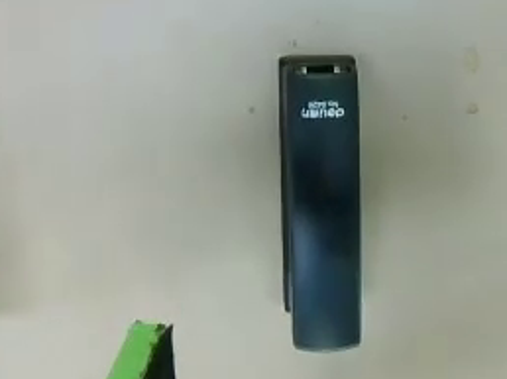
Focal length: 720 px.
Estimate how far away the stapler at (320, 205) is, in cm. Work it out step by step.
Physical span ≈ 11.5 cm
Edge pixels: (318, 55), (323, 349)
Span in pixels = sqrt((323 - 318)^2 + (349 - 55)^2) = 294 px
Depth = focal length * physical span / span in pixels = 720 * 11.5 / 294 = 28.2 cm
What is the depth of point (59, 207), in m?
0.308
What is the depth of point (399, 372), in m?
0.323
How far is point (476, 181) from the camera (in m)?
0.298
